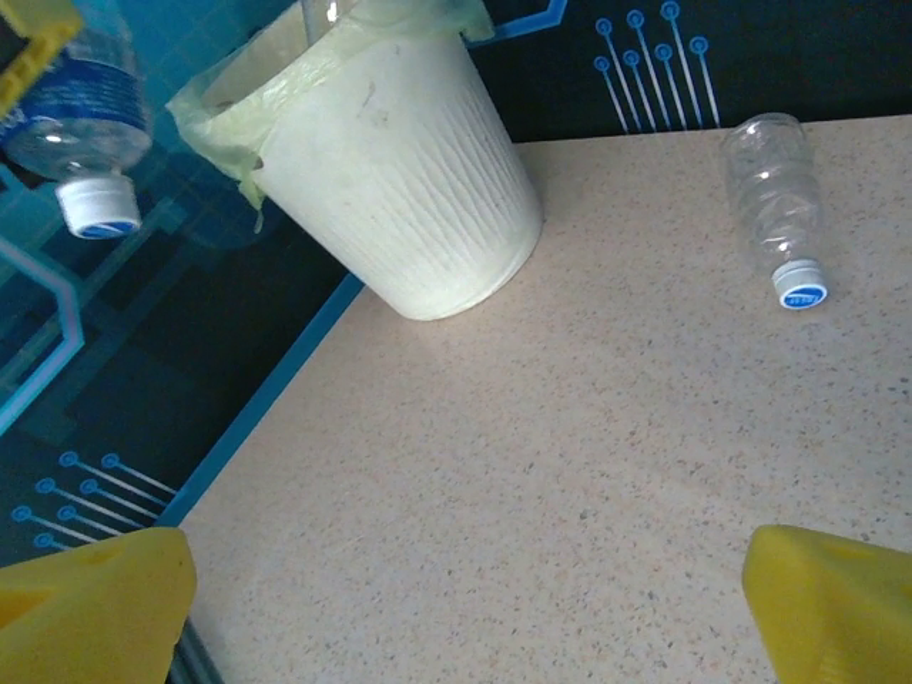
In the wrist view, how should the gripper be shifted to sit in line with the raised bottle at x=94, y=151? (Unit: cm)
Translate 19.5 centimetres left and 3.6 centimetres up.

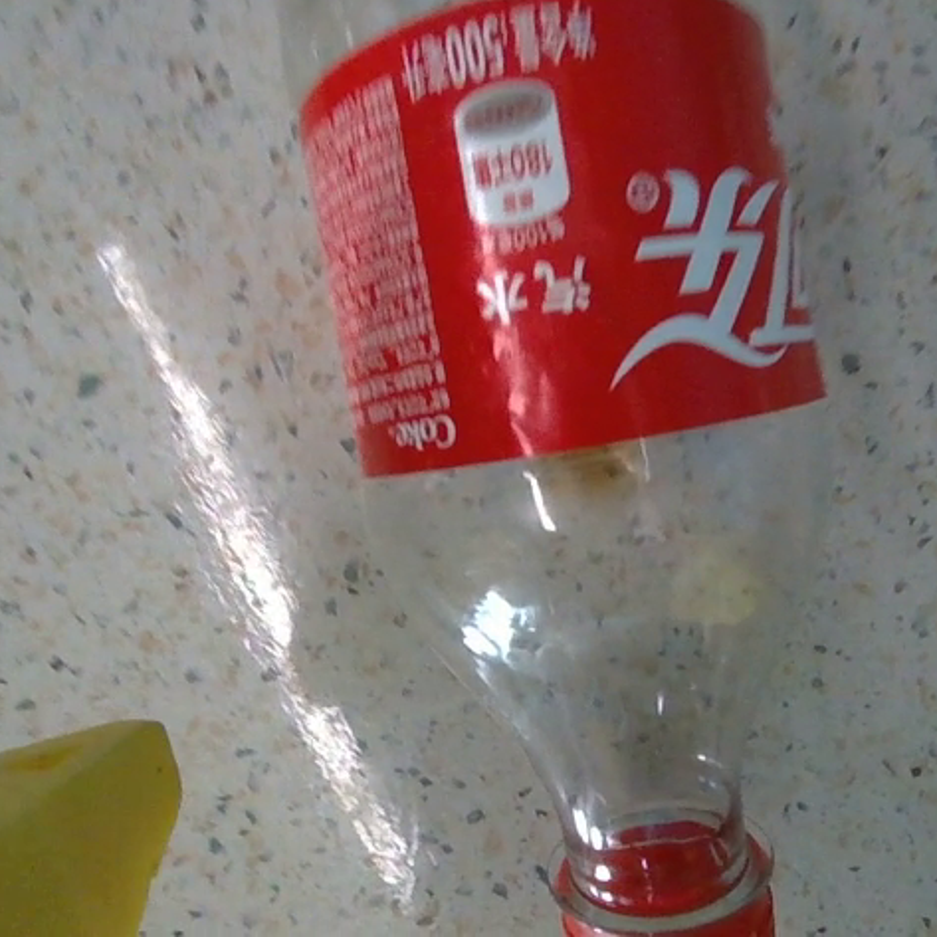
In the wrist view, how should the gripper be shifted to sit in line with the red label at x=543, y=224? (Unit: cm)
Translate 0.2 centimetres left and 6.0 centimetres up.

